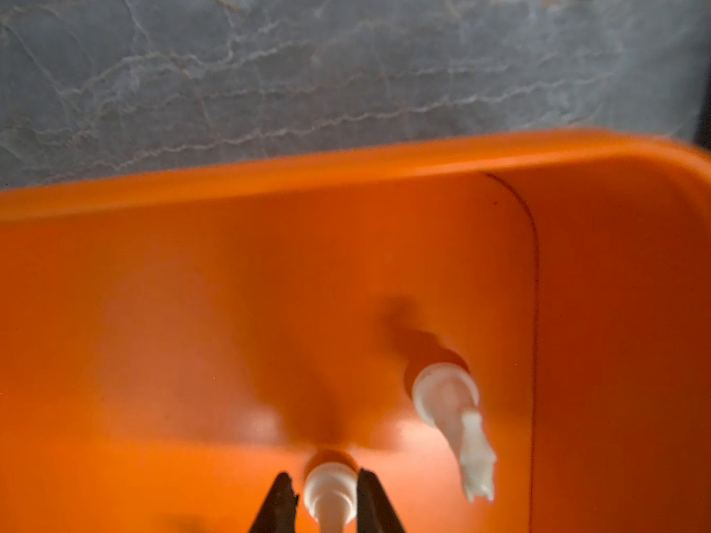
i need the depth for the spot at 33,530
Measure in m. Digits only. 0.108
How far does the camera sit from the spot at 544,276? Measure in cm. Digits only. 9.7
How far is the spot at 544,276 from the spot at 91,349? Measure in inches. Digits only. 5.1
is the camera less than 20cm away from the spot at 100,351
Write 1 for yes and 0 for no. 1
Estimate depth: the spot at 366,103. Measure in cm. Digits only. 9.6
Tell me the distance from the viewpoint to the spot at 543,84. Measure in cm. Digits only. 9.7
